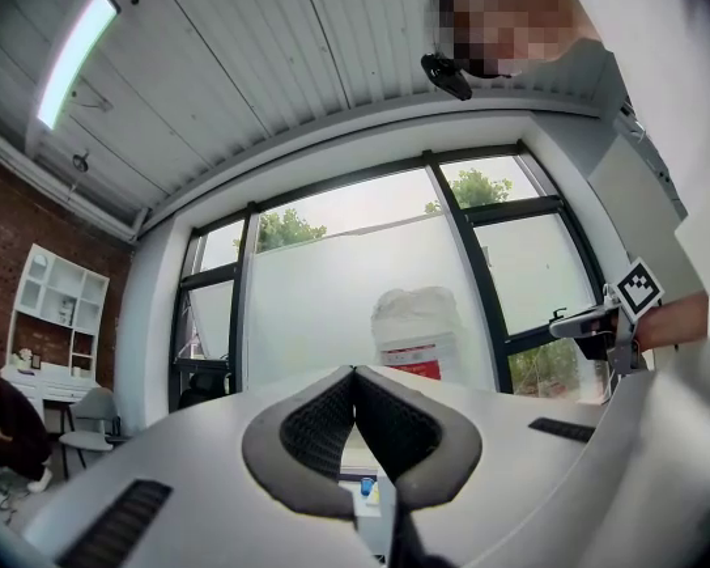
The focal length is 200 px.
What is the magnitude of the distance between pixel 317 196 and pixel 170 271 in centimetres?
161.7

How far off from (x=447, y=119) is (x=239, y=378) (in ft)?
7.84

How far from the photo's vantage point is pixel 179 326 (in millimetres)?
1469

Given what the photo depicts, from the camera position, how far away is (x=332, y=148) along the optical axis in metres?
1.33

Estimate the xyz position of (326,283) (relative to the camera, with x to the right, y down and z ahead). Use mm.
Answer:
(-185, -3, 1262)

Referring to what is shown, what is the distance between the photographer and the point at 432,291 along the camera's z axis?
0.48 metres

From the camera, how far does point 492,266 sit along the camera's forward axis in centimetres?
103.2

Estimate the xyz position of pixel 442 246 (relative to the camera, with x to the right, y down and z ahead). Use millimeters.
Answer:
(542, -226, 1151)

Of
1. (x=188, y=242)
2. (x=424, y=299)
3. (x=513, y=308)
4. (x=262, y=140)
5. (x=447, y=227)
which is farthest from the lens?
(x=188, y=242)

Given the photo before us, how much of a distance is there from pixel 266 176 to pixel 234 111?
645 mm

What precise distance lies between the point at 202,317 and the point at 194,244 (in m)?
0.81

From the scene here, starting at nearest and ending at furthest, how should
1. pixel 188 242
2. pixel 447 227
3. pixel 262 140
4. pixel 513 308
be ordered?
pixel 513 308 < pixel 447 227 < pixel 262 140 < pixel 188 242

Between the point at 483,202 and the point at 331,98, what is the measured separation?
1.34m

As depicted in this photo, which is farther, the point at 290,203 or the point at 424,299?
the point at 290,203

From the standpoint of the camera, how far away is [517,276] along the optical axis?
983 mm

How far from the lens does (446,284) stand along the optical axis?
109.6 cm

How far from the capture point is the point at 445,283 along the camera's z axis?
110.0 centimetres

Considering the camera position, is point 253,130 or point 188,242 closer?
point 253,130

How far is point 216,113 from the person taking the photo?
111.2 cm

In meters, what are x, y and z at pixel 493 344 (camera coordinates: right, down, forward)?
(0.747, 0.336, 0.932)

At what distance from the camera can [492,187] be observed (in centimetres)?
114.6

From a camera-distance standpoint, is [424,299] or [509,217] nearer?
[424,299]

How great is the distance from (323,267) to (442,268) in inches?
29.55
